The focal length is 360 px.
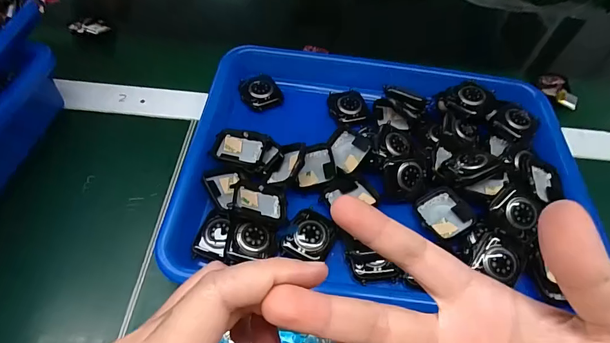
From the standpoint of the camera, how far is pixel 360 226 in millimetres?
152

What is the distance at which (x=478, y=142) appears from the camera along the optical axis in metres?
0.338

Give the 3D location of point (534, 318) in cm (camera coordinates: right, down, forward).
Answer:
(9.2, 5.9, 14.5)

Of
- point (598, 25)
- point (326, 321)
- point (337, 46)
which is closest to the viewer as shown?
point (326, 321)

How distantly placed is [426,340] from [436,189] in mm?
180

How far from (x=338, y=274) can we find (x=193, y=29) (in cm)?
204.5

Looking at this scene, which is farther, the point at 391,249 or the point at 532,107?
the point at 532,107

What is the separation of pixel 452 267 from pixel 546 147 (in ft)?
0.827

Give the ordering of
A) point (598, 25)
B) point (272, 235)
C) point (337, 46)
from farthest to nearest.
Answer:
point (598, 25) → point (337, 46) → point (272, 235)

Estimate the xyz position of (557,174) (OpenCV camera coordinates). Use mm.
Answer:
(221, 3, 317)

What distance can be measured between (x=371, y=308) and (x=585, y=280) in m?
0.076

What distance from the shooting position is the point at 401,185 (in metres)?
0.296

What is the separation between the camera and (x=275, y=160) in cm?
30.7

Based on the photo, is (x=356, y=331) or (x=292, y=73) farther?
(x=292, y=73)

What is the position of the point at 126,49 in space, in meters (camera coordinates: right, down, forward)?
(-0.791, -0.540, 1.597)

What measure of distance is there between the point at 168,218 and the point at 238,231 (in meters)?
0.051

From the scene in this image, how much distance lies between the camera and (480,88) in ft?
1.155

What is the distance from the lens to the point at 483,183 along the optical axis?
0.309 metres

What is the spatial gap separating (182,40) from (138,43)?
33.3cm

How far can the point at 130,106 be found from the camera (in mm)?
373

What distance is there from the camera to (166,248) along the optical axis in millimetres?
251

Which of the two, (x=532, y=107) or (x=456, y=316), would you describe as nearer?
(x=456, y=316)

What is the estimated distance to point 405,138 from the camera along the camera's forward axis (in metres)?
0.325
